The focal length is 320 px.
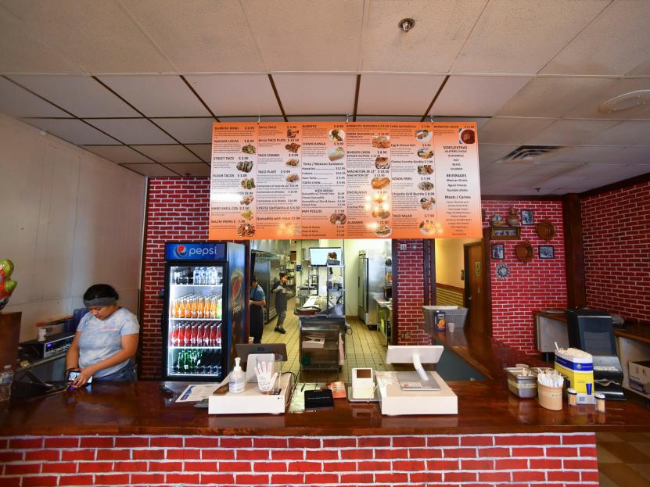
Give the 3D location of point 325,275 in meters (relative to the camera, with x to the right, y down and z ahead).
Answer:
(0.02, 0.97, 9.49)

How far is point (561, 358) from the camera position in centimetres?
214

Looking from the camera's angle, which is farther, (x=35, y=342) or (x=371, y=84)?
(x=35, y=342)

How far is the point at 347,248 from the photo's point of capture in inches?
436

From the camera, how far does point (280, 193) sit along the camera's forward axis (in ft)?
9.67

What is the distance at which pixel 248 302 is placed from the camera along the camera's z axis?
4.97 meters

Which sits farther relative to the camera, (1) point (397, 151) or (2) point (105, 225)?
(2) point (105, 225)

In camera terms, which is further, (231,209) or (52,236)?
(52,236)

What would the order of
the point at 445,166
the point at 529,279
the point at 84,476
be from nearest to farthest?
1. the point at 84,476
2. the point at 445,166
3. the point at 529,279

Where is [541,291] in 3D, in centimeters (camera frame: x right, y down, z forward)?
(427, 94, 603)

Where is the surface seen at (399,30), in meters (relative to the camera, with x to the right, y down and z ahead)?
(0.46, -1.30, 1.90)

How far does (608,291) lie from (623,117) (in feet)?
12.6

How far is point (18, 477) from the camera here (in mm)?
1947

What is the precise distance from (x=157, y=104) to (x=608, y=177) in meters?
6.27

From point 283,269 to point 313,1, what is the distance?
1008 cm

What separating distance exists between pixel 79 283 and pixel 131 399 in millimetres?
2621

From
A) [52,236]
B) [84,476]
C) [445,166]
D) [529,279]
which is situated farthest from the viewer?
[529,279]

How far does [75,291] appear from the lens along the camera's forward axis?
4032 mm

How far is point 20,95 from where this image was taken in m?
2.78

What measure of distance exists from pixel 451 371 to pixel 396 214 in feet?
8.07

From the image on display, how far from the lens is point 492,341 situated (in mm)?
3863

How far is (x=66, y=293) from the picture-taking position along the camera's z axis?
390 cm

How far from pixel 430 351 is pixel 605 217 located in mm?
5326
